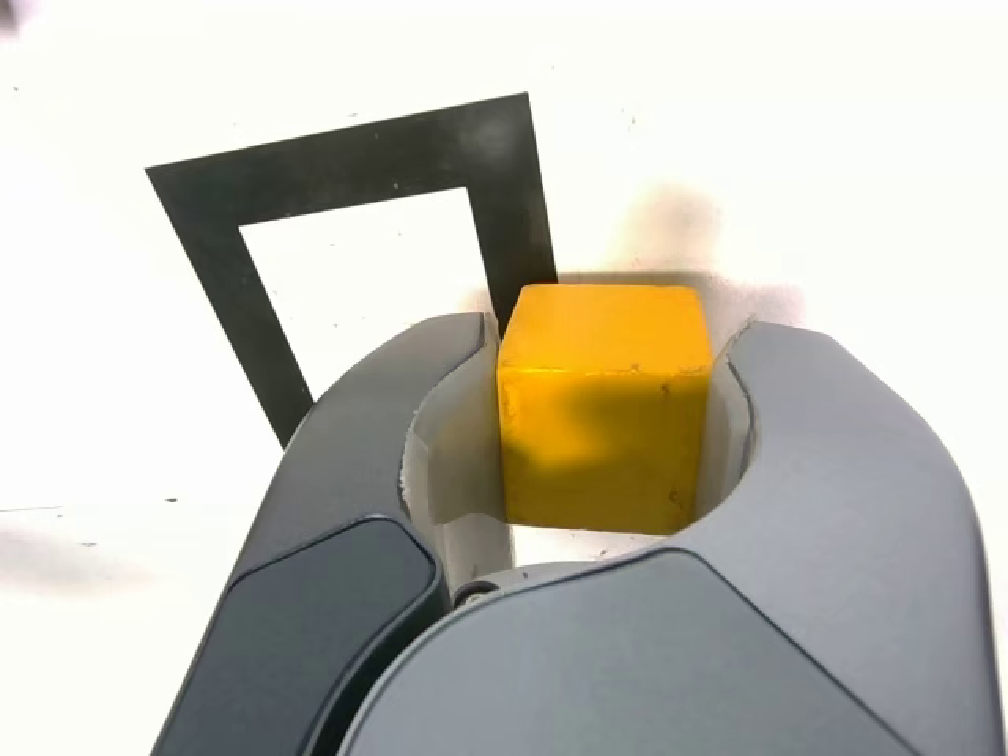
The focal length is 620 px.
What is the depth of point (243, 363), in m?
0.18
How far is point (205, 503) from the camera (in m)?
0.22
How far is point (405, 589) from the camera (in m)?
0.07
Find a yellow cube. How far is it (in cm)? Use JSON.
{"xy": [600, 408], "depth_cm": 11.1}
